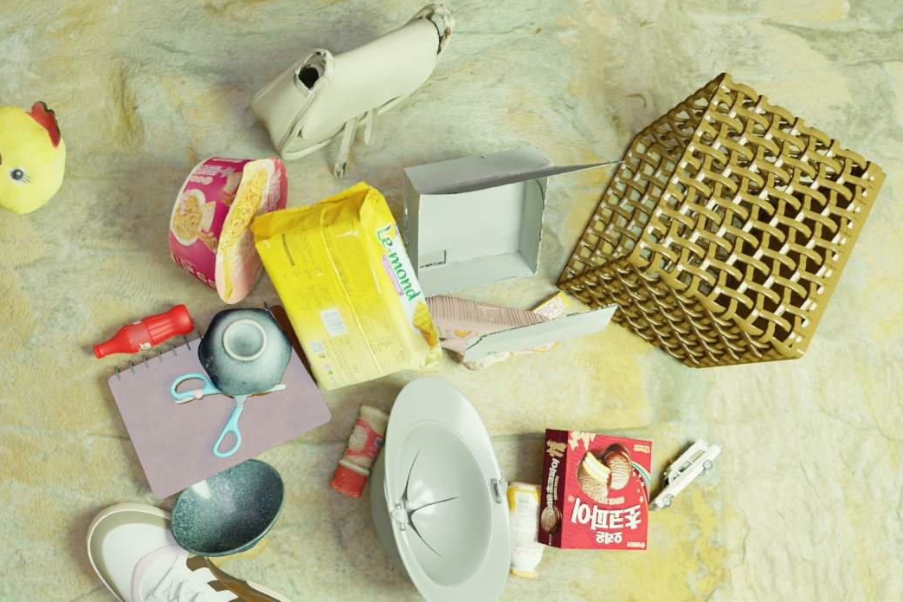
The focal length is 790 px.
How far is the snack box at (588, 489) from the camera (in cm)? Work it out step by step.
Opposite edges: (594, 433), (594, 549)
Real span ≈ 14.0 cm
Apparent span = 549 − 433 = 116 px
Depth = focal length × real span ÷ apparent span = 790 × 14.0 ÷ 116 = 95.3 cm
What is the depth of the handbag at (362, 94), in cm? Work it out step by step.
Opposite edges: (275, 150), (451, 15)
Real span ≈ 27.0 cm
Apparent span = √((451 − 275)² + (150 − 15)²) = 222 px
Depth = focal length × real span ÷ apparent span = 790 × 27.0 ÷ 222 = 96.1 cm
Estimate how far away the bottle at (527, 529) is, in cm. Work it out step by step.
Opposite edges: (523, 483), (527, 577)
Real span ≈ 11.5 cm
Apparent span = √((527 − 523)² + (577 − 483)²) = 94 px
Depth = focal length × real span ÷ apparent span = 790 × 11.5 ÷ 94 = 96.6 cm
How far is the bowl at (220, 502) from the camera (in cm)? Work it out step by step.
Opposite edges: (172, 507), (282, 506)
Real span ≈ 12.7 cm
Apparent span = √((282 − 172)² + (507 − 506)²) = 110 px
Depth = focal length × real span ÷ apparent span = 790 × 12.7 ÷ 110 = 91.2 cm
